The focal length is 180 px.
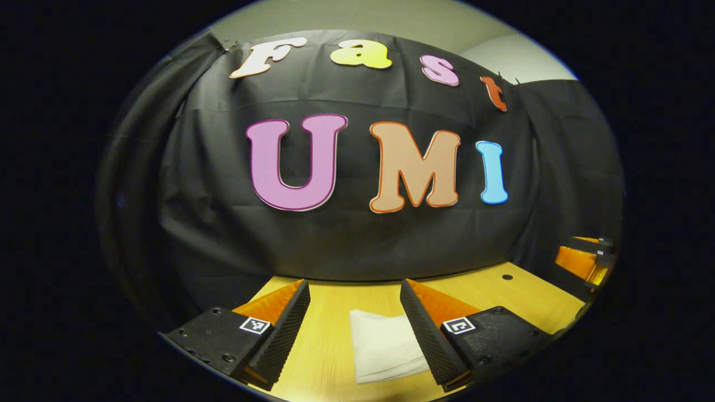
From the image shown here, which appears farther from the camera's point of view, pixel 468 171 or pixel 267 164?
pixel 468 171

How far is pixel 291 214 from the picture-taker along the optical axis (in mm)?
505

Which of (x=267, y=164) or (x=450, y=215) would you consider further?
(x=450, y=215)

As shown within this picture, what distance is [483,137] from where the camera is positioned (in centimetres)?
55.0

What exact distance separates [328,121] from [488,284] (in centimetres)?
85.5

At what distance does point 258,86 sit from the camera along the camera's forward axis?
16.94 inches

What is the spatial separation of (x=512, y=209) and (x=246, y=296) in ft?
3.987

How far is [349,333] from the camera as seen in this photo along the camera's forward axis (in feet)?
1.111

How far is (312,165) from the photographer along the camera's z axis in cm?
47.2

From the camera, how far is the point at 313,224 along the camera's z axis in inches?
20.47

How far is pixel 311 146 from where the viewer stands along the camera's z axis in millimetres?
465

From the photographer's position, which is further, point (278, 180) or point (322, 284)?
point (322, 284)

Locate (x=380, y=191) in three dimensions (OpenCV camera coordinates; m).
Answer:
(0.067, -0.031, 0.510)

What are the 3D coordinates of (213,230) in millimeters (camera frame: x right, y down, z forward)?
(-505, 116, 476)

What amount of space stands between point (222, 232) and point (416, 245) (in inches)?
26.47

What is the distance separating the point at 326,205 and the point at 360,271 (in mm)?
288

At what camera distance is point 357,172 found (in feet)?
1.628
